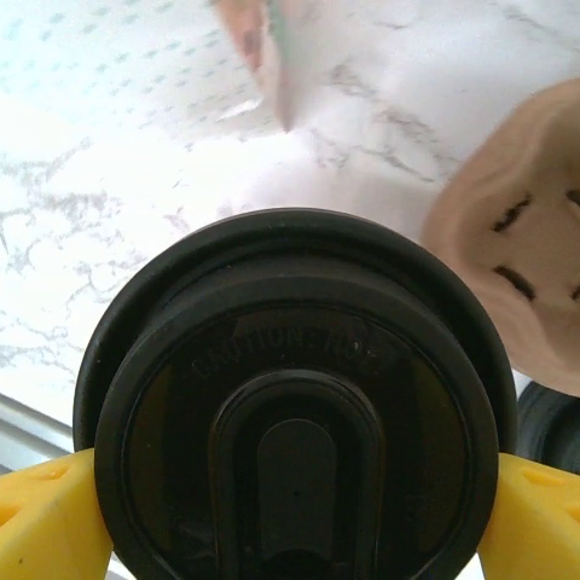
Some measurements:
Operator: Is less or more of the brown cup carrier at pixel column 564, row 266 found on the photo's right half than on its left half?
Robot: more
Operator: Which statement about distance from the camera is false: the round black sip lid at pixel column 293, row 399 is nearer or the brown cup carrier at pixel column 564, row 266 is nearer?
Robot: the brown cup carrier is nearer
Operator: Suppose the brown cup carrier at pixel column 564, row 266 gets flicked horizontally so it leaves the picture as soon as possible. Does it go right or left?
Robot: right
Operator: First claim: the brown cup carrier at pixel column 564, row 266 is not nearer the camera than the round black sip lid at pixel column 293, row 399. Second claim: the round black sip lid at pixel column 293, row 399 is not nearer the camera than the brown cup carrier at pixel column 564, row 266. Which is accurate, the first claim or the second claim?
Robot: the first claim
